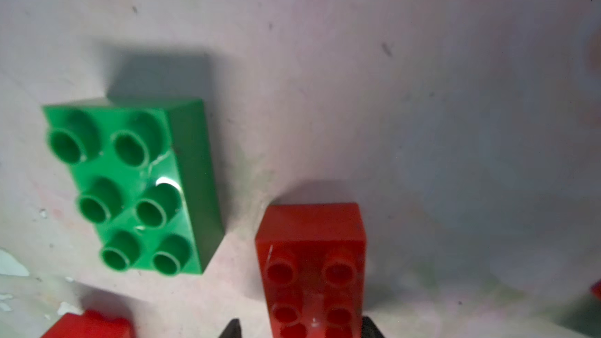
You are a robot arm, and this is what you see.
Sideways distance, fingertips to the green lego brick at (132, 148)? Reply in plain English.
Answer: 4.1 cm to the left, roughly.
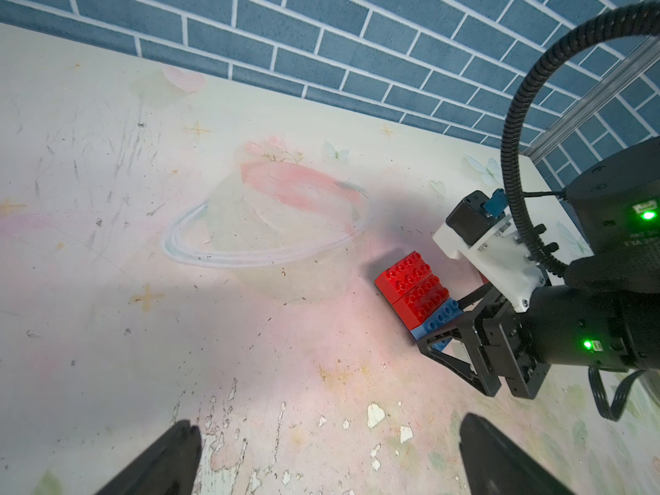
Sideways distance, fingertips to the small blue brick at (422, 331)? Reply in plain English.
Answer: 9.6 cm to the right, roughly.
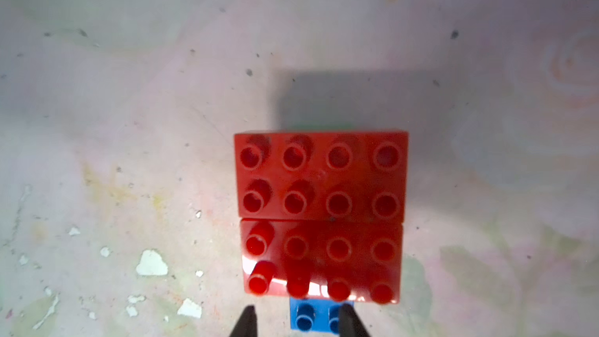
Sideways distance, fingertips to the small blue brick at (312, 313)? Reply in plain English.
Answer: 0.9 cm to the right, roughly.
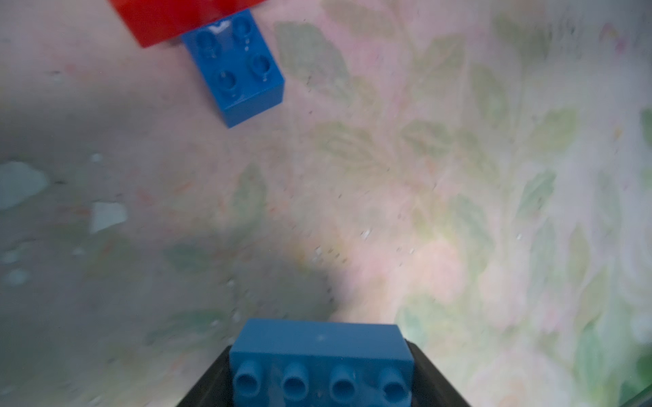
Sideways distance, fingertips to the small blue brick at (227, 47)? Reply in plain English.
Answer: 3.8 cm to the left, roughly.
